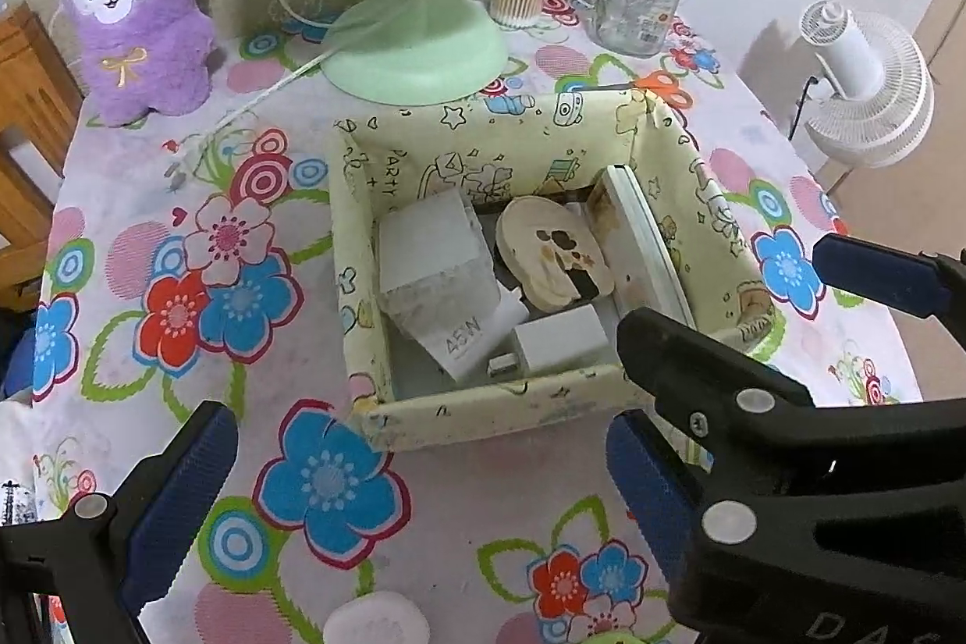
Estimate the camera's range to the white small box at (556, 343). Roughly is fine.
234 millimeters
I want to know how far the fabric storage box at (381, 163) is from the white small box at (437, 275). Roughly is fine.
78 millimeters
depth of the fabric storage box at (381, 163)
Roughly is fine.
260 millimeters
